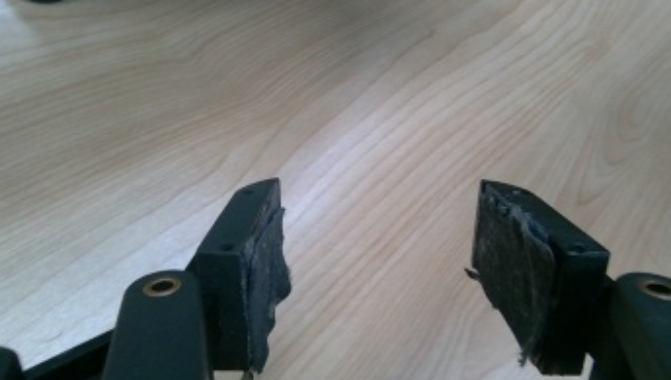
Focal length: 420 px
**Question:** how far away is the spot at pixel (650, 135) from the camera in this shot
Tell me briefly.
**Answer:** The spot at pixel (650, 135) sits 11.2 inches from the camera.

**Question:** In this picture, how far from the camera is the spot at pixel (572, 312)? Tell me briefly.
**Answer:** Seen from the camera, the spot at pixel (572, 312) lies at a depth of 2.9 inches.

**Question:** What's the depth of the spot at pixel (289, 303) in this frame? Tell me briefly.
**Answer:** From the viewpoint of this photo, the spot at pixel (289, 303) is 6.0 inches away.

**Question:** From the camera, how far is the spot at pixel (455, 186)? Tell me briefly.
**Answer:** In this image, the depth of the spot at pixel (455, 186) is roughly 8.1 inches.

